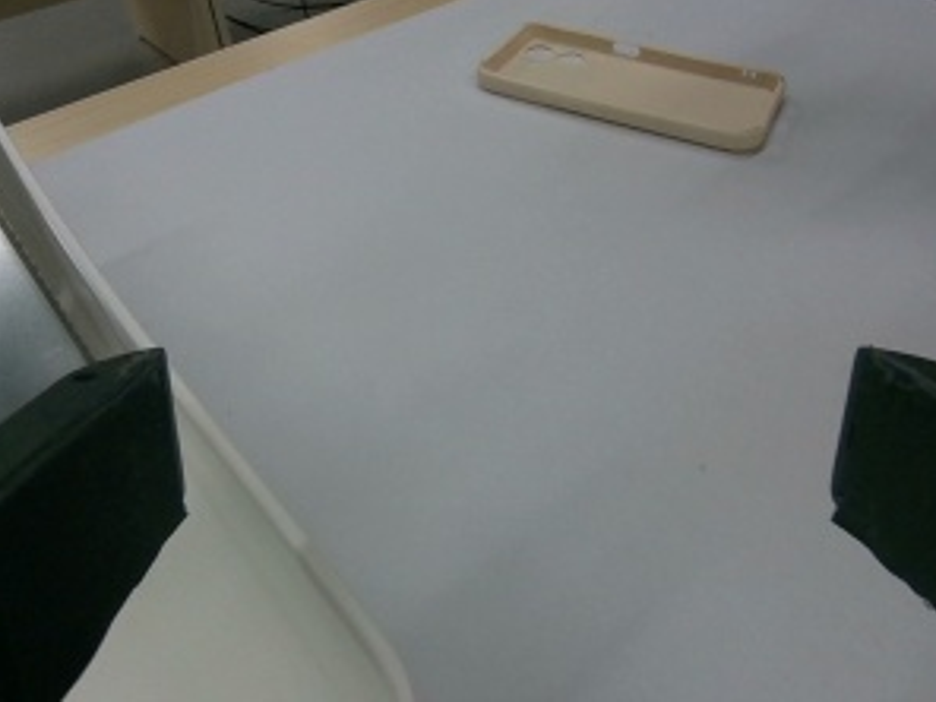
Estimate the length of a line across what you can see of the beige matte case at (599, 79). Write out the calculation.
Physical span: about 16.9 cm
Endpoints: (491, 57), (773, 116)
Span in the image = sqrt((773 - 491)^2 + (116 - 57)^2) = 288 px
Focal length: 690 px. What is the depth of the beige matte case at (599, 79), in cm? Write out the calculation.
Depth = focal length * physical span / span in the image = 690 * 16.9 / 288 = 40.5 cm
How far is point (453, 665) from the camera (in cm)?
18.9
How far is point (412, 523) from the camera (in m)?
0.219
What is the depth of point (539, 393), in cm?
25.5
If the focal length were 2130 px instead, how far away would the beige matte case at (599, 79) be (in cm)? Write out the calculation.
Depth = focal length * physical span / span in the image = 2130 * 16.9 / 288 = 125.0 cm
